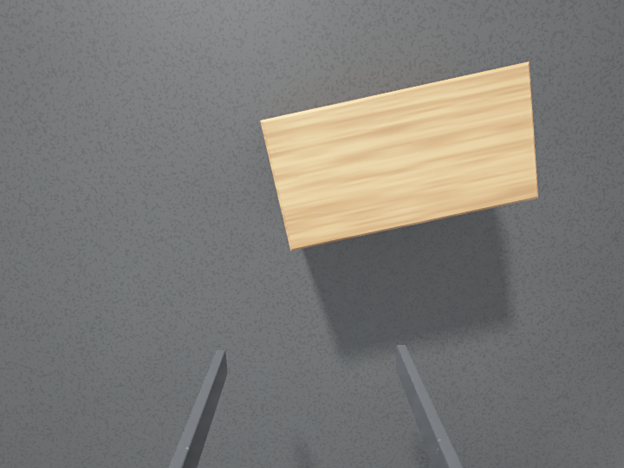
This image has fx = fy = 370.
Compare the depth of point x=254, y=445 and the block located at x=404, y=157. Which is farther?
point x=254, y=445

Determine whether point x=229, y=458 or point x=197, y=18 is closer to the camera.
point x=197, y=18

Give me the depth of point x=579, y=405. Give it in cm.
24 cm

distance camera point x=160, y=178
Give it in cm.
20 cm

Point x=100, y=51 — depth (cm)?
18 cm

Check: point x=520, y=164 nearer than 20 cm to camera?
yes

